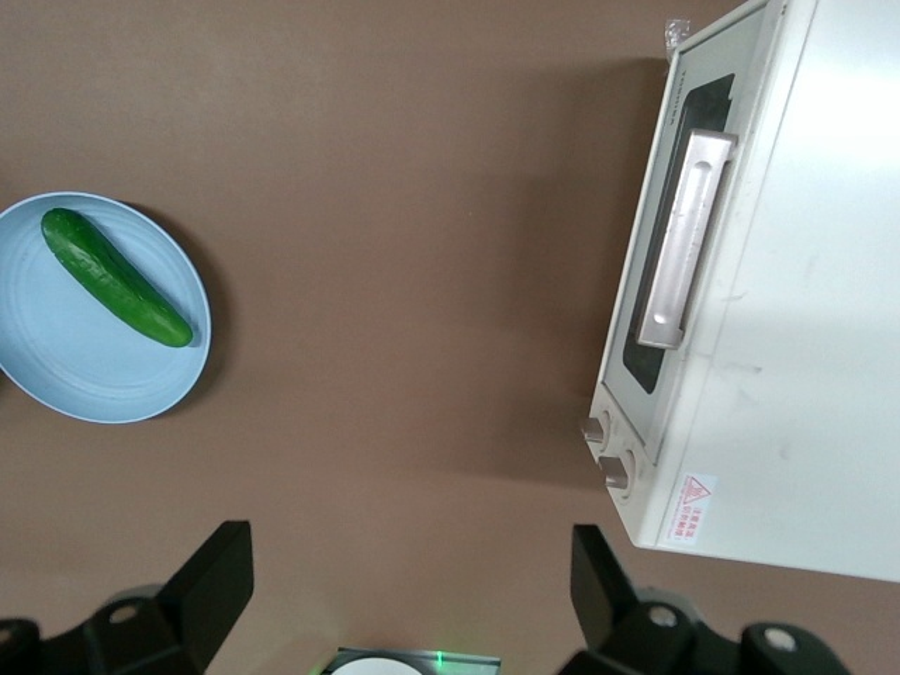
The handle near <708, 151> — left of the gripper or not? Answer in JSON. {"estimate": false}
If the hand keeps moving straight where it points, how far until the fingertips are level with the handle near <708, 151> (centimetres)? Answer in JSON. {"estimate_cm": 18.1}
